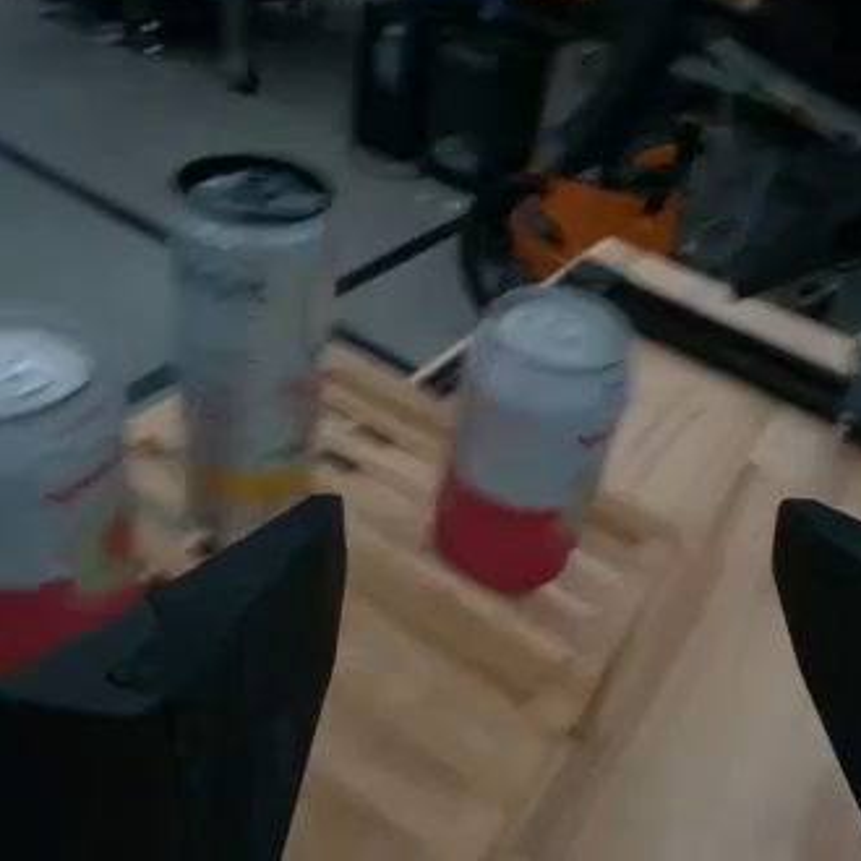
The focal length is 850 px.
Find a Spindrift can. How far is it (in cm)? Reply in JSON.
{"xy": [554, 337], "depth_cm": 31.2}
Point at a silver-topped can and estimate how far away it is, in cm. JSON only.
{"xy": [14, 413], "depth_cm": 23.3}
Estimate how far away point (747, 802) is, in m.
0.50
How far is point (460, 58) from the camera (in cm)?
290.4
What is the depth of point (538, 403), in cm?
30.4
